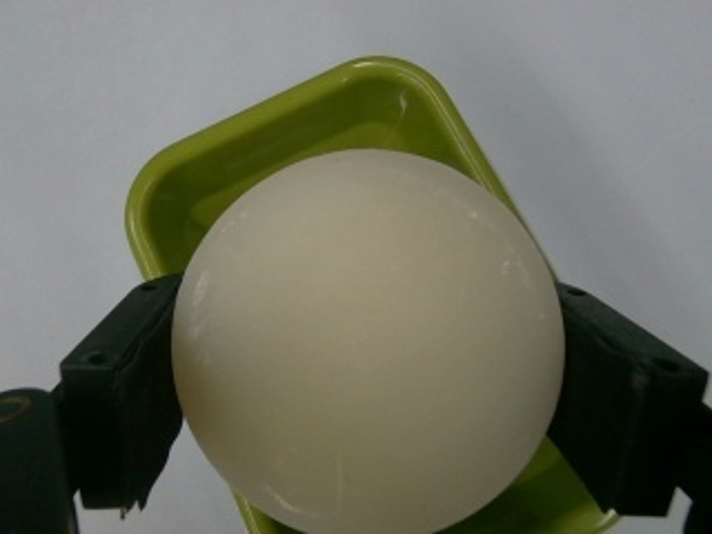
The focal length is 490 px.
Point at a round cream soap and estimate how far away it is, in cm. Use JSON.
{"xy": [368, 323], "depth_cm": 7.1}
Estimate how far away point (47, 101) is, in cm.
17.5
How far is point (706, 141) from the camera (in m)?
0.155
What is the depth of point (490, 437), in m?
0.073
